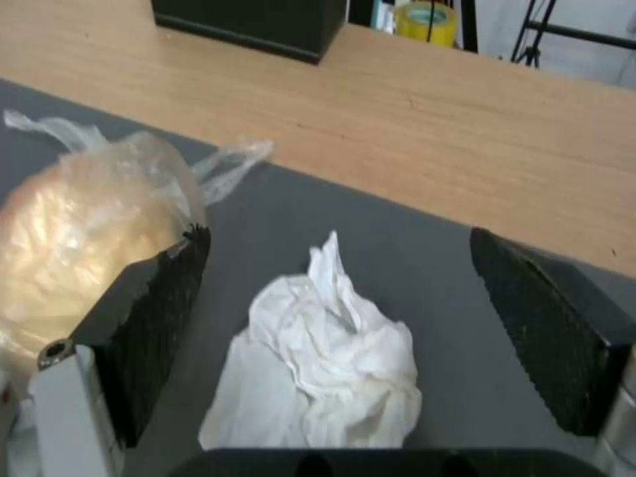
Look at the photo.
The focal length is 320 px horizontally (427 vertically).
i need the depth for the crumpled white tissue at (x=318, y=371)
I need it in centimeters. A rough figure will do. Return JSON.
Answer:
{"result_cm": 13}
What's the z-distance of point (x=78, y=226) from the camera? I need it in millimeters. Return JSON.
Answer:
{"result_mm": 123}
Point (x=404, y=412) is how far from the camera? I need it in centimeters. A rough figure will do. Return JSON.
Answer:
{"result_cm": 12}
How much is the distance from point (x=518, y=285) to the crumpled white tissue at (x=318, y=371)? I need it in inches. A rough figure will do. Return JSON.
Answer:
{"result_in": 3}
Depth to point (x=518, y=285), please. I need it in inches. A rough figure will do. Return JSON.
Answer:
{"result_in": 4}
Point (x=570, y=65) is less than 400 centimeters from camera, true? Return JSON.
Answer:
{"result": true}
